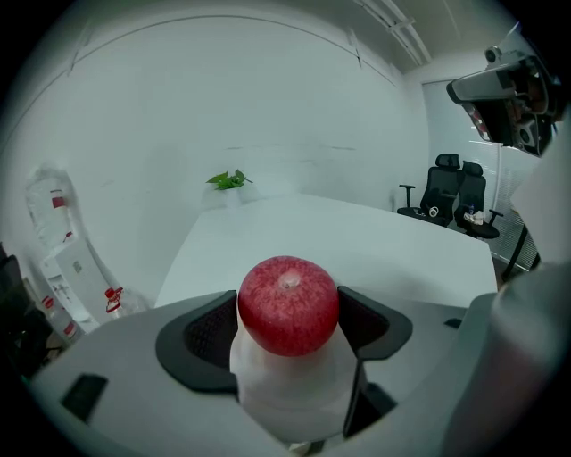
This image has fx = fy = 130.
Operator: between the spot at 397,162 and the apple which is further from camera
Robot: spot at 397,162
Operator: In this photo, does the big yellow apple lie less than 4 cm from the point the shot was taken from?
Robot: Not in view
